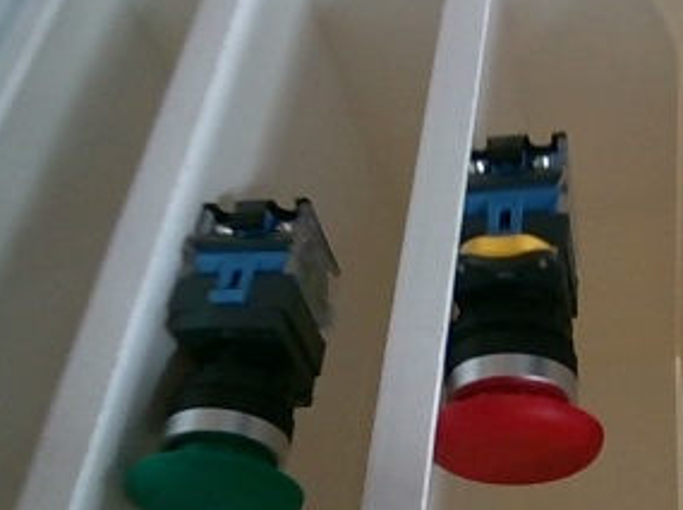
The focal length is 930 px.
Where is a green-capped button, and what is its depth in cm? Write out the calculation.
Location: (224, 487)
Edge pixels: (125, 486), (300, 486)
Size in the image = 300 − 125 = 175 px
Actual size ≈ 3.8 cm
Distance = focal length × actual size ÷ size in the image = 930 × 3.8 ÷ 175 = 20.2 cm
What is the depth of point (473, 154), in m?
0.23
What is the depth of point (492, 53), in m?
0.26
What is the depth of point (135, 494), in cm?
20.3
